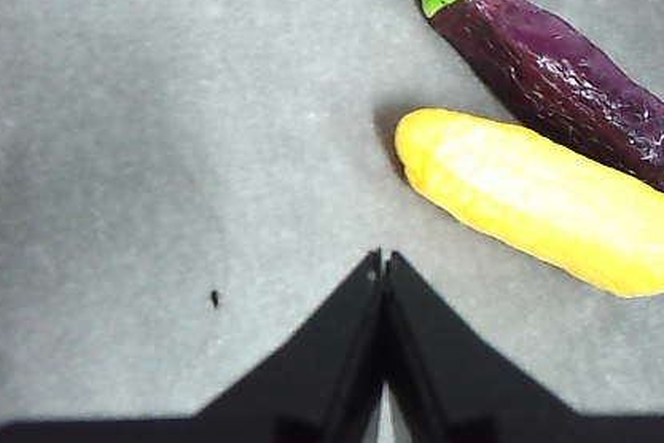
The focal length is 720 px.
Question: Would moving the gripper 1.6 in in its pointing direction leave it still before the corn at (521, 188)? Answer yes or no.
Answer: yes

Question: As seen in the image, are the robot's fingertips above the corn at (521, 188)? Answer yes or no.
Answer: no

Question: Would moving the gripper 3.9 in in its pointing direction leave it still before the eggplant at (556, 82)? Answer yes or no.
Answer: yes

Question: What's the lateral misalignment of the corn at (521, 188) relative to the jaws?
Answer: right: 4.6 cm

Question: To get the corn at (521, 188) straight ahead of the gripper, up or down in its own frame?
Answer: down

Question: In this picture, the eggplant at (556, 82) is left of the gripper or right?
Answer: right

